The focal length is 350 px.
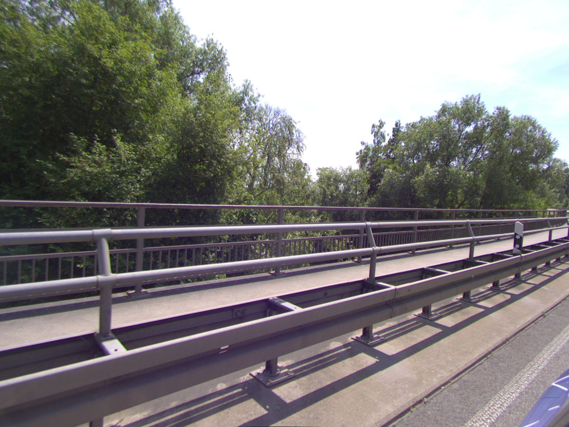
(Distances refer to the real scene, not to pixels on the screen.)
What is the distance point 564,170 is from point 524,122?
20.1 ft

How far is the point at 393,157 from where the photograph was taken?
4643 cm

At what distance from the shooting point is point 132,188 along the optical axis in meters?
9.40

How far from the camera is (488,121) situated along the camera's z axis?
34485mm

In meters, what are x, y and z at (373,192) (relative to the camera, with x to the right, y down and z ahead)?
(11.72, -2.66, 46.38)

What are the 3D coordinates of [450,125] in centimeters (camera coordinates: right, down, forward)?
(1611, -826, 3443)

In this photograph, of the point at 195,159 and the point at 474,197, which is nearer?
the point at 195,159

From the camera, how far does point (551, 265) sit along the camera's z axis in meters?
8.89

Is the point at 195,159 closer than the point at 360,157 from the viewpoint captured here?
Yes

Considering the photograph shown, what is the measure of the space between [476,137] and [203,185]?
34.7 meters

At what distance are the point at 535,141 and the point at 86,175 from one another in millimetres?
38949

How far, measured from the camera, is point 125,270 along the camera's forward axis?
8.69 metres

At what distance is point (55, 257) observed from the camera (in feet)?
25.4

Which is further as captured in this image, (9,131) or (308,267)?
(308,267)

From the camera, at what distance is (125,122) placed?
394 inches

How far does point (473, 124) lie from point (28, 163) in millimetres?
39676

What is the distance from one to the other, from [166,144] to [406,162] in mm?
33050

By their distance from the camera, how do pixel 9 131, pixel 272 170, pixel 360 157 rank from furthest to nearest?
pixel 360 157, pixel 272 170, pixel 9 131

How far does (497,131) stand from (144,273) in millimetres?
36539

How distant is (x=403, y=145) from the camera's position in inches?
1532

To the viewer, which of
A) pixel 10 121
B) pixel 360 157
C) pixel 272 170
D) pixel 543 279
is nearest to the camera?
pixel 543 279

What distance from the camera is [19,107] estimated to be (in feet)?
28.0

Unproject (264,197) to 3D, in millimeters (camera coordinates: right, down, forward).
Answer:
(-879, -686, 15503)
